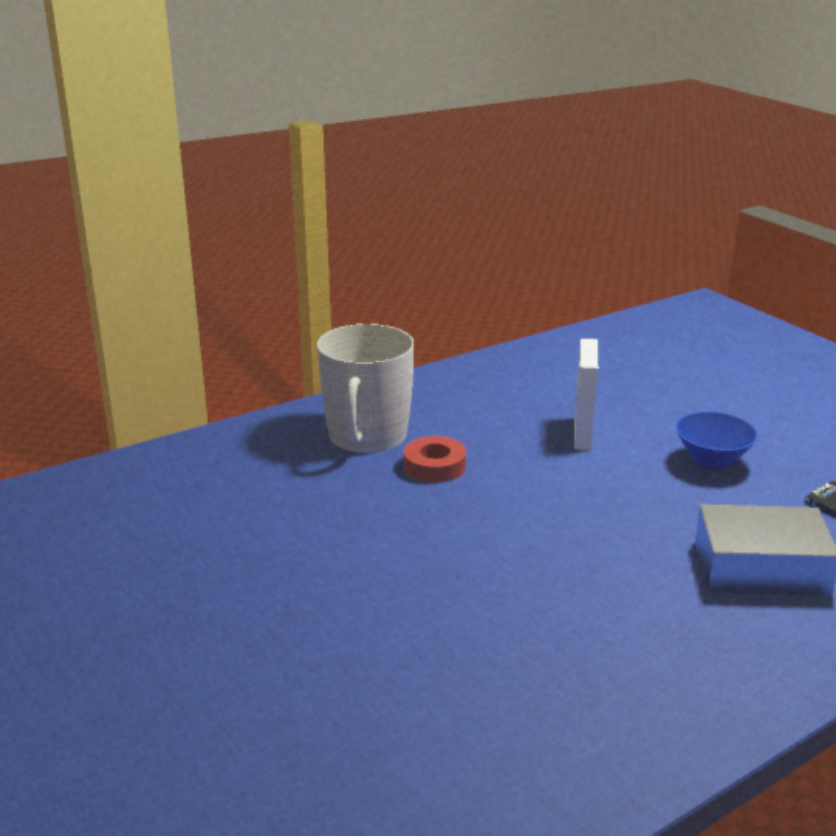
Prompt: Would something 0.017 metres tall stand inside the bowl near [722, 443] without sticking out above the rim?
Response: yep

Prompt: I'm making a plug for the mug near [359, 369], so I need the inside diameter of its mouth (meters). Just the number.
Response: 0.097

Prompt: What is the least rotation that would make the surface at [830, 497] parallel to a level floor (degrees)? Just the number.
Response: 0

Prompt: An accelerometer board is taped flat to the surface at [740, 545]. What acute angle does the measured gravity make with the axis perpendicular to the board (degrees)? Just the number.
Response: 2

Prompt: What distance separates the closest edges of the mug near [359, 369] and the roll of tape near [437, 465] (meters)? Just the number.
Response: 0.025

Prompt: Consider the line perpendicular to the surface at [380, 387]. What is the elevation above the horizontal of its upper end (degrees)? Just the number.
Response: 2

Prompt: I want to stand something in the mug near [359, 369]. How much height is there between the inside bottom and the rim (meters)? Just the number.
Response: 0.104

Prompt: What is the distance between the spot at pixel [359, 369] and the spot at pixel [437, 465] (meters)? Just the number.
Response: 0.124

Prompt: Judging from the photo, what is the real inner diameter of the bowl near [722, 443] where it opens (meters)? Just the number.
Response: 0.081

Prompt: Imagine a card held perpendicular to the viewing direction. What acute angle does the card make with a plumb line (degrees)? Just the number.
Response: 28

